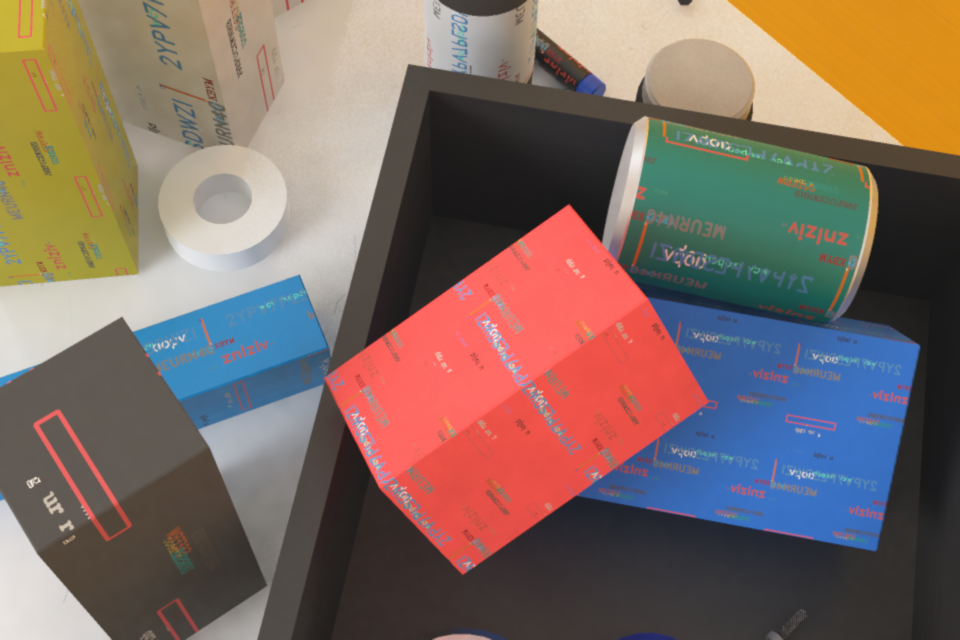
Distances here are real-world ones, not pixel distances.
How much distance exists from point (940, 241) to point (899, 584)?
0.563 feet

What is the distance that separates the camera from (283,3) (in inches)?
33.30

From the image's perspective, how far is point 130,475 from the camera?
1.726ft

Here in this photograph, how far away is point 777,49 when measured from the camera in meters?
0.848

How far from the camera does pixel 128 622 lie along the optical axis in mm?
621

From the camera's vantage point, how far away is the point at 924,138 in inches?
43.70

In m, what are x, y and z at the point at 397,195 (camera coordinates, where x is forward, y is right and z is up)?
(0.658, -0.038, 0.057)

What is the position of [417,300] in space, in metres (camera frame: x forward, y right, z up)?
(0.766, -0.033, 0.010)

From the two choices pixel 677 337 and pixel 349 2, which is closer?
pixel 677 337

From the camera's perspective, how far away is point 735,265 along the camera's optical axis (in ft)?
2.046

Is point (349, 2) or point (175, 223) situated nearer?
point (175, 223)

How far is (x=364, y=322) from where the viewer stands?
24.76 inches

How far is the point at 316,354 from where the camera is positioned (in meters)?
0.712

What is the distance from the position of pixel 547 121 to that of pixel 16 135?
246 mm

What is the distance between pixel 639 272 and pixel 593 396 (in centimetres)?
9.4

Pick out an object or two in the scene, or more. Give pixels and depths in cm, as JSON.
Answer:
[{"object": "box", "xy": [122, 491], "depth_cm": 52.3}, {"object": "can", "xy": [741, 220], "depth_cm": 61.6}]

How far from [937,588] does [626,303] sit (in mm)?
232

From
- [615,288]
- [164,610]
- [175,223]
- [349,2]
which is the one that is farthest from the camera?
[349,2]
